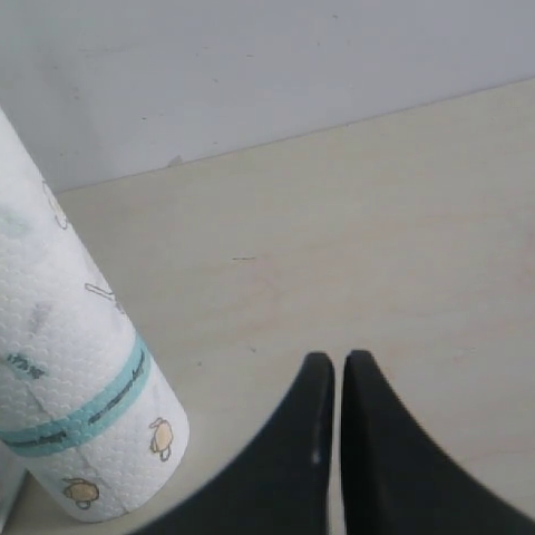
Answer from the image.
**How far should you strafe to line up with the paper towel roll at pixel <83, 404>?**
12.4cm to the left

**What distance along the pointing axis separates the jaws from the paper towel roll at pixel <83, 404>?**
Approx. 12.5cm

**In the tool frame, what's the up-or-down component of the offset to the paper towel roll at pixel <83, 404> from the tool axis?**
9.5cm down

